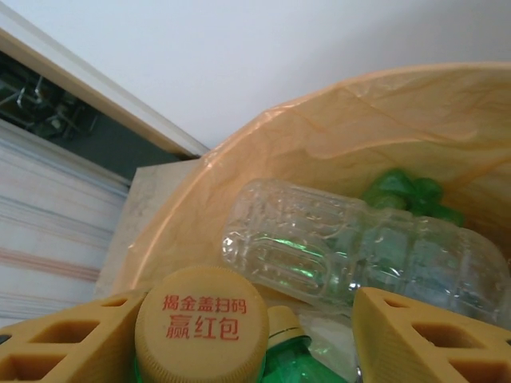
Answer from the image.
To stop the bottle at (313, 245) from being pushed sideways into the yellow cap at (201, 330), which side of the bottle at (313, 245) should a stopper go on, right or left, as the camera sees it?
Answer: left
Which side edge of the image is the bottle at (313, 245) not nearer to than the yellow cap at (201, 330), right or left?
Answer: left
